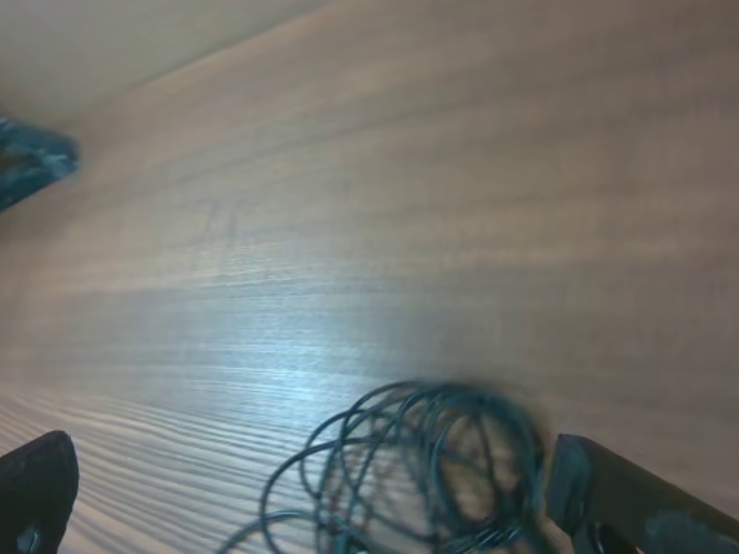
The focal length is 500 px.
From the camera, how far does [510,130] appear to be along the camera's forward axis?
390 mm

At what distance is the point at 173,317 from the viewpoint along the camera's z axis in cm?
46.9

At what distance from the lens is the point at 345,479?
0.317 metres

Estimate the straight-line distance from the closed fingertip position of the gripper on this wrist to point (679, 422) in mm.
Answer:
232

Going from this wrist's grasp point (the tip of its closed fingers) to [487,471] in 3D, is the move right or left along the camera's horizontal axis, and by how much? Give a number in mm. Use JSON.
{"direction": "right", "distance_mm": 74}

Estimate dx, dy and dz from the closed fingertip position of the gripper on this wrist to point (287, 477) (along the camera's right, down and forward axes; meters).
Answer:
(-0.047, 0.103, 0.242)

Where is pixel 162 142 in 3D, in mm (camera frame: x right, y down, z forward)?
(-282, -183, 652)

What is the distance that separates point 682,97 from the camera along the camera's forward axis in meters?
0.339

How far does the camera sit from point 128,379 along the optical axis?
0.459 metres

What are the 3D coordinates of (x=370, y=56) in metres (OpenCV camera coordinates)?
(0.000, -0.229, 0.517)

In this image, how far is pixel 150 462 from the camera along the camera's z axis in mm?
398

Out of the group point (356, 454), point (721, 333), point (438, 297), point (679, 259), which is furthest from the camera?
point (438, 297)

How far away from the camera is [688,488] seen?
24.4 cm

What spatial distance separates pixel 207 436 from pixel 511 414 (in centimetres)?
23.3

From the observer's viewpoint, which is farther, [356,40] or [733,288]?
[356,40]

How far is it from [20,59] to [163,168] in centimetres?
41.1

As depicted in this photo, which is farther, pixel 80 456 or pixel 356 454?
pixel 80 456

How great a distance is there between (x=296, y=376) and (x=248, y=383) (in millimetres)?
45

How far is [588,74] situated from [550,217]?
4.85 inches

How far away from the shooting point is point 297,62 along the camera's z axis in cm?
58.1

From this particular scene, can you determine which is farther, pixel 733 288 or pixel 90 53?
pixel 90 53

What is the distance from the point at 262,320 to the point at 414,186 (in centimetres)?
16.7

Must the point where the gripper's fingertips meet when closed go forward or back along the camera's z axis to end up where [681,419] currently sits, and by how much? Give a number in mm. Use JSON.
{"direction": "forward", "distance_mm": 164}

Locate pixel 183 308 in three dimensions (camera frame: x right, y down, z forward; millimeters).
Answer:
(-180, 31, 467)

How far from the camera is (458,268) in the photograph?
0.354m

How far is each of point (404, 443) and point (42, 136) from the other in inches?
10.15

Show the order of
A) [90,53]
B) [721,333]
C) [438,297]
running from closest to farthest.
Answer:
1. [721,333]
2. [438,297]
3. [90,53]
